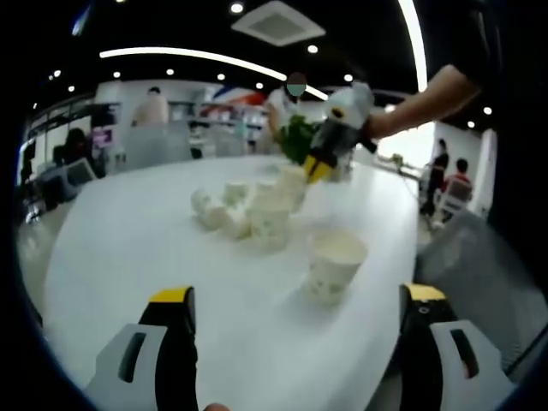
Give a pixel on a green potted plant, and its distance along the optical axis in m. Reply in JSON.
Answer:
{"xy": [294, 137], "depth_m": 0.802}

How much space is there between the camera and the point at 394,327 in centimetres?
17.8

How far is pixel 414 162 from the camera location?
3.97 meters

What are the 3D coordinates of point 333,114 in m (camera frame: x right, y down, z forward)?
(0.072, -0.163, 0.274)

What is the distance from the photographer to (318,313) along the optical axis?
20.3cm

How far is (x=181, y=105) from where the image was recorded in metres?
3.61

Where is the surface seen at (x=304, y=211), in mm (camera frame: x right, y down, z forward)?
(36, 4, 496)

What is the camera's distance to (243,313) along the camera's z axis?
18.9cm

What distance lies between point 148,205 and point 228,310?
40.4cm

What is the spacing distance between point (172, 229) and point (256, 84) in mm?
6035

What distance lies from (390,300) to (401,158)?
13.362 ft

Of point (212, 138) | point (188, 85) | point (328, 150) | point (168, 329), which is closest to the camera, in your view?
point (168, 329)

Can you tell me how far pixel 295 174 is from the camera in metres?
0.32

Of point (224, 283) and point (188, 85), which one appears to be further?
point (188, 85)

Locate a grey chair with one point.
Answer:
[479,257]

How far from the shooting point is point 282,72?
377.9 centimetres

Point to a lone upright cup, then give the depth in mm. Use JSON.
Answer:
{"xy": [332, 261], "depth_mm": 183}

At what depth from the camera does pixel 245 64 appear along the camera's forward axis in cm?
291.7

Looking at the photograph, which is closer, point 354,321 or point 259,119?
point 354,321

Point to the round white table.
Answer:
[120, 257]

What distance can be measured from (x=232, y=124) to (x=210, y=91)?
1.27m
